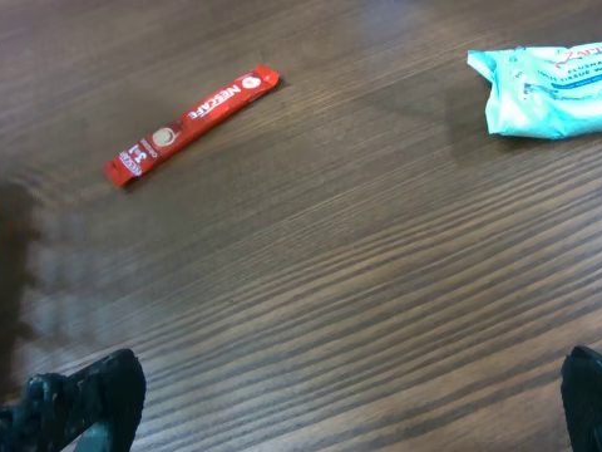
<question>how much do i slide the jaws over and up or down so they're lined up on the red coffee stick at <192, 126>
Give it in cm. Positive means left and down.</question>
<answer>(12.9, -0.3)</answer>
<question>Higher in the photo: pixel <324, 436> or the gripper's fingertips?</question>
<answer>the gripper's fingertips</answer>
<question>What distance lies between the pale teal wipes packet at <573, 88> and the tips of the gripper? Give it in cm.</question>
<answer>26.1</answer>
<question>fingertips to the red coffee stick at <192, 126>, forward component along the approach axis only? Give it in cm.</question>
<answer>25.3</answer>
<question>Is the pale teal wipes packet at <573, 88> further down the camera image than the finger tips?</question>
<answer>no</answer>
